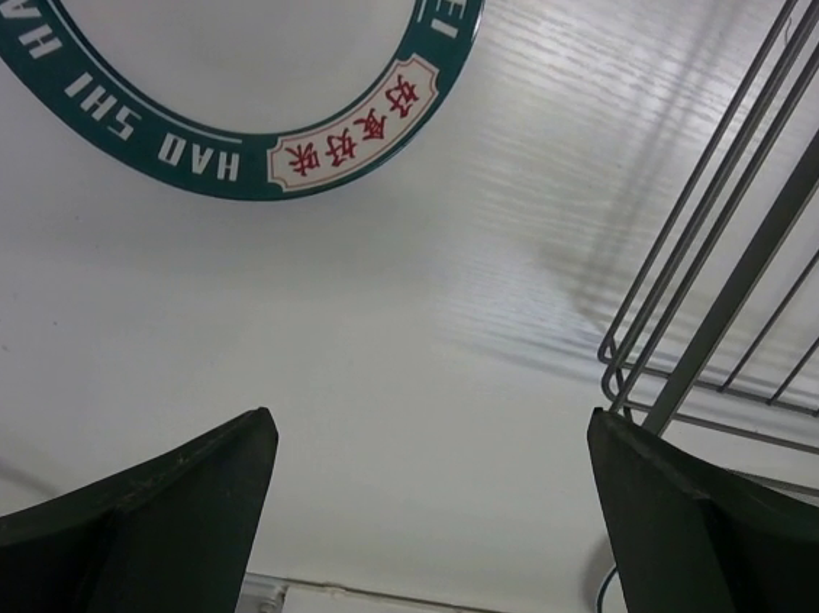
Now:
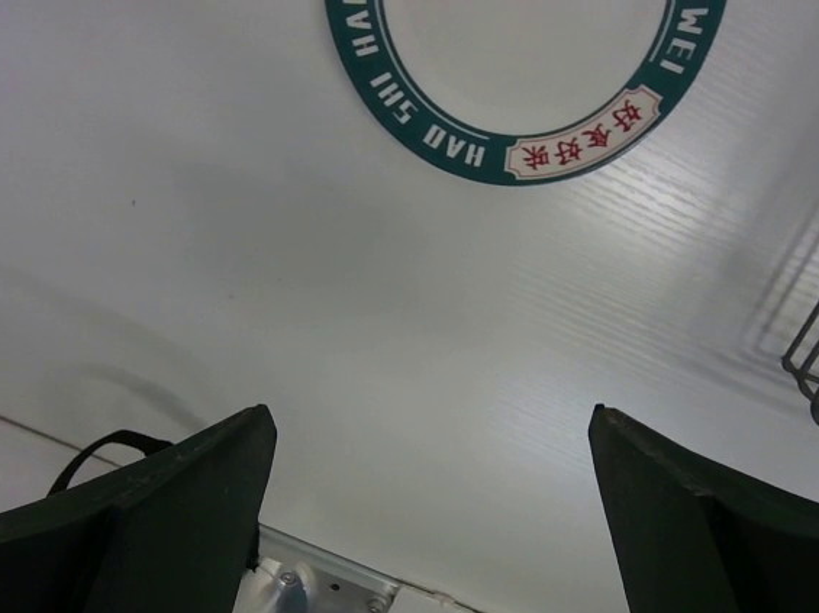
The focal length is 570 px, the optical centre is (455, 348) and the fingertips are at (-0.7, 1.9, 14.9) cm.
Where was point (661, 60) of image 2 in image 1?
[431, 19]
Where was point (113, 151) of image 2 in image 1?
out of view
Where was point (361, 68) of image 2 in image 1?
[44, 74]
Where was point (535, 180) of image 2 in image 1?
[307, 190]
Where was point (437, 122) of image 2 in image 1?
[171, 129]
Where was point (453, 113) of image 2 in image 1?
[190, 115]
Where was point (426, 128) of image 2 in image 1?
[159, 139]
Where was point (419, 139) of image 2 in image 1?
[152, 157]
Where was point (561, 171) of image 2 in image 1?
[336, 175]
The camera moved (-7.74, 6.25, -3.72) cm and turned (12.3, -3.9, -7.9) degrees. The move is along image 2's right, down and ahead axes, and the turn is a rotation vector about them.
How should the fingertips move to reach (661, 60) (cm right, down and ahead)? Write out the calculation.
Same point in image 1: (431, 19)
Lens distortion: small
Without the rotation = (431, 19) rotated by (-12.3, 3.9, 7.9) degrees = (504, 168)
Disparity in x = 504 - 661 = -157 px
Pixels from centre = 504 - 455 = 49 px
Depth = (focal length * move right - pixels from centre * move ahead) / disparity = (570 * (-7.74) - 49 * (-3.72)) / (-157) = (-4411.8 - (-182.28)) / (-157) = -4229.52 / (-157) = 26.9 cm
Right of the camera ~ 9.9 cm
Down from the camera ~ -13.8 cm
From the fingertips = (right, down, depth) - fingertips = (9.9, -13.8, 26.9) - (-0.7, 1.9, 14.9) = (10.6, -15.7, 12.0) cm
Between the fingers? no
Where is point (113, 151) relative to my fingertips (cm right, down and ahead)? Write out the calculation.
Same point in image 1: out of view, so can't triangulate
Depth by eye ~ 30.4 cm
Right of the camera ~ -18.4 cm
Down from the camera ~ -10.6 cm
From the fingertips = (right, down, depth) - fingertips = (-18.4, -10.6, 30.4) - (-0.7, 1.9, 14.9) = (-17.7, -12.5, 15.5) cm
Between the fingers? no
